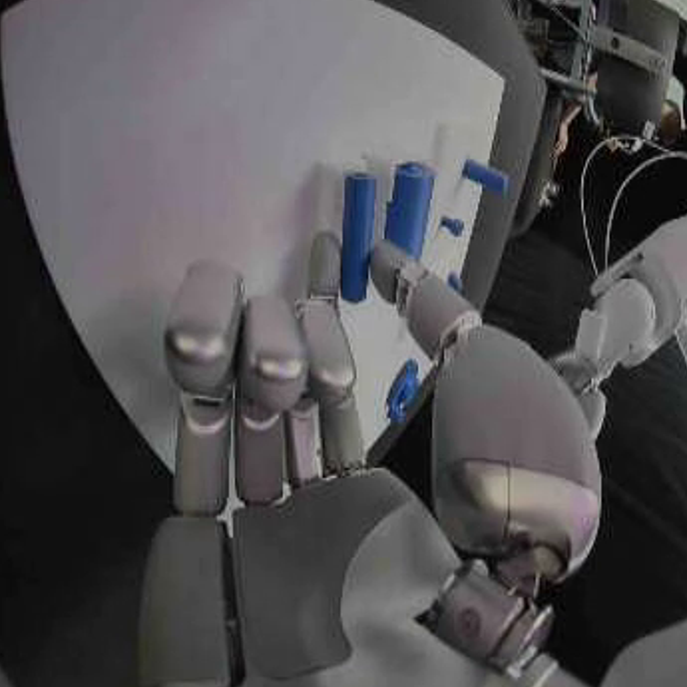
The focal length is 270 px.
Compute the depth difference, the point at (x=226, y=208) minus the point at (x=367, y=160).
-4.0 centimetres

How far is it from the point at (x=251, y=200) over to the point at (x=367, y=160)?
7.1 centimetres

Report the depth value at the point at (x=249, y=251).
11.3 centimetres

